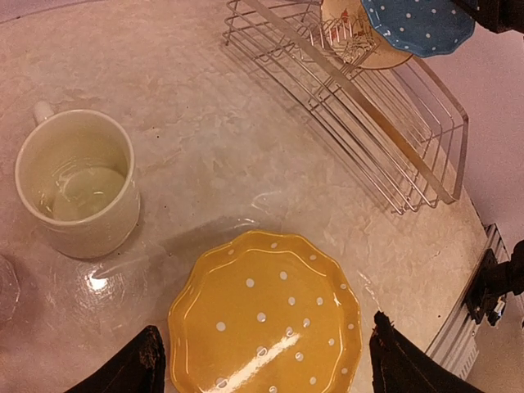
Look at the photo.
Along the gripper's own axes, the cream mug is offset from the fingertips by 7 in left, 1 in up and 6 in forward.
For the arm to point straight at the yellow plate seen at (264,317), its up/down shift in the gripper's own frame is 4 in down.
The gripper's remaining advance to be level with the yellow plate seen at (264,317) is 4 in.
